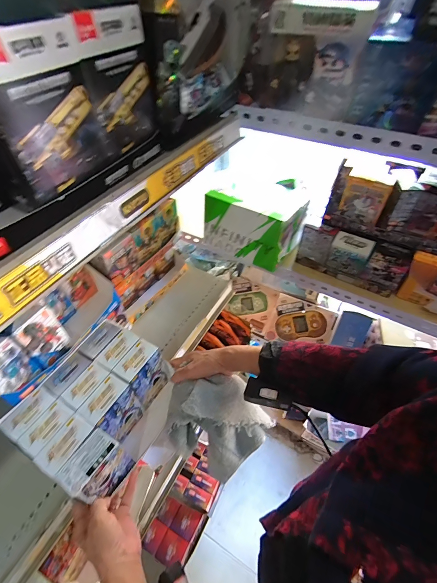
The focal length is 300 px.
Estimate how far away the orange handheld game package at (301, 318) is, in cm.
85.3
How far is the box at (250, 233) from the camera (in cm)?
66.2
